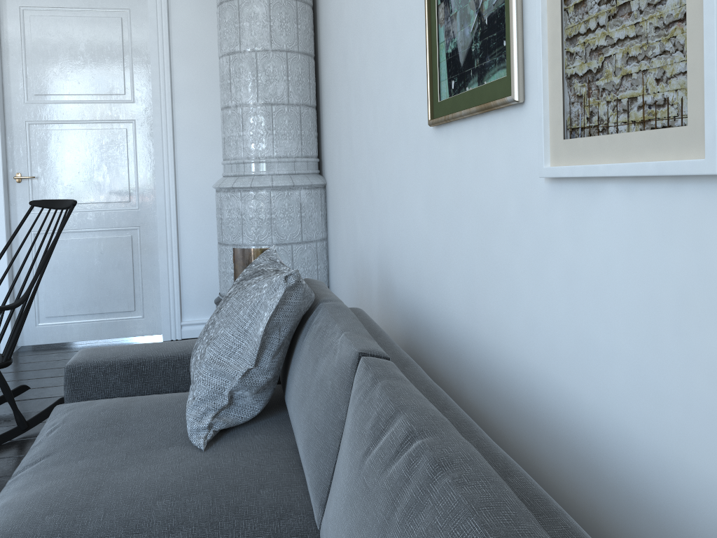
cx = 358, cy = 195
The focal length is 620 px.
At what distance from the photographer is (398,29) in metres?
2.13

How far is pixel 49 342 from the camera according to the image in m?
4.07

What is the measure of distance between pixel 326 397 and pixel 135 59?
3.40m

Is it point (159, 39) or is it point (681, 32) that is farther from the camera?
point (159, 39)

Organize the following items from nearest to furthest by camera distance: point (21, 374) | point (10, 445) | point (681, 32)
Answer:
point (681, 32) < point (10, 445) < point (21, 374)

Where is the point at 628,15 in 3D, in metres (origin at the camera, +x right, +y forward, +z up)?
(0.40, 0.92, 0.27)

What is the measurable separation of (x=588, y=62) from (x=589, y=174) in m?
0.19

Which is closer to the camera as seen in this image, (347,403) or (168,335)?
(347,403)

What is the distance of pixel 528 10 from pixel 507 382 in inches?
31.6

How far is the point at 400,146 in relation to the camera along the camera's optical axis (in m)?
2.16

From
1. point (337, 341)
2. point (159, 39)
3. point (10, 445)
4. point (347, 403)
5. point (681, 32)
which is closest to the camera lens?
point (681, 32)

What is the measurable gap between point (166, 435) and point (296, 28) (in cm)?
261

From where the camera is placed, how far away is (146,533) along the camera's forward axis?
4.08ft

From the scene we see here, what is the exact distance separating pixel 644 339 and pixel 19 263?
4.08 m

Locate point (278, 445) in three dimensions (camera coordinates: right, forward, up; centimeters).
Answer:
(-21, 161, -65)

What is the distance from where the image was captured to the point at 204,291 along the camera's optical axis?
421 centimetres

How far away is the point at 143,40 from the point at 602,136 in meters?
3.77

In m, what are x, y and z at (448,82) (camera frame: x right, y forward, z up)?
(0.24, 1.67, 0.31)

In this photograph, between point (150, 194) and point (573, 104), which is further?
point (150, 194)

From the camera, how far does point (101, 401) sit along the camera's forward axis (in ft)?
6.48

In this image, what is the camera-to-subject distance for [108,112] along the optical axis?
4103 mm

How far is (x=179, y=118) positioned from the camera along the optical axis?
4146 millimetres

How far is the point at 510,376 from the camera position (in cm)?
137
